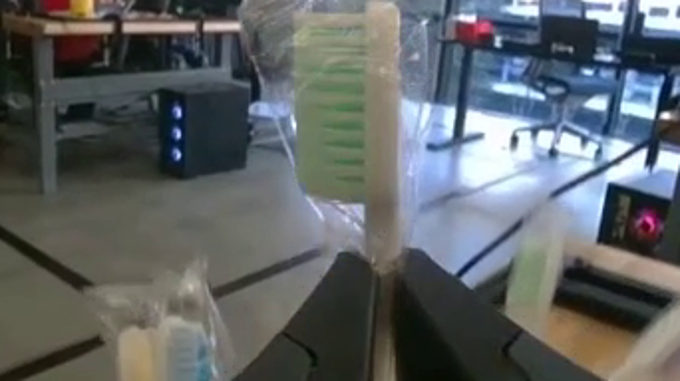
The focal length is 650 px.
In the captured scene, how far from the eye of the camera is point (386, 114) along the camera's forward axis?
0.096m

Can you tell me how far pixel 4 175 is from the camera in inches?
133.20

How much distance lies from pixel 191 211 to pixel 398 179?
10.099 feet

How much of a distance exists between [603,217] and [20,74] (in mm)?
2914

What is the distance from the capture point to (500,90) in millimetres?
4476

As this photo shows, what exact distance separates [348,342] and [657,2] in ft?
14.498

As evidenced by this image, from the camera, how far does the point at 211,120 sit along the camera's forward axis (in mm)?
3568

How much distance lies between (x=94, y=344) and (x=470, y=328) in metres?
2.099

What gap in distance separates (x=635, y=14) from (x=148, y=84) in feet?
9.704

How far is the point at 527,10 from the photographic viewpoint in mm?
4373

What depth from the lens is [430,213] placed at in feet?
10.573

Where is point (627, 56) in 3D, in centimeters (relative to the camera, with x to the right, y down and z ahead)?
(163.2, -76.5, 365.4)

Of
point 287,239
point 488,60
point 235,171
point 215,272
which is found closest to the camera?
point 215,272

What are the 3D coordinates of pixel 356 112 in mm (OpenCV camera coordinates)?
(2, -12, 97)

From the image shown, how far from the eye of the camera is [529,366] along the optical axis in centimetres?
6.8

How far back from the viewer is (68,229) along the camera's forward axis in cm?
280.2

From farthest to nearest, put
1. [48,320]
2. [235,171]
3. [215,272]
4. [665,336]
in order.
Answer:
[235,171], [215,272], [48,320], [665,336]

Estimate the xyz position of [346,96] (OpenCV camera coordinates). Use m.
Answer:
(0.001, -0.014, 0.098)

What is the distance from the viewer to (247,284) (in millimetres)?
2446

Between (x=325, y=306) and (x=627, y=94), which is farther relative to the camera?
(x=627, y=94)

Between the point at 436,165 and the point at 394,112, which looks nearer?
the point at 394,112

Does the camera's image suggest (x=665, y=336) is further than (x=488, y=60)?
No
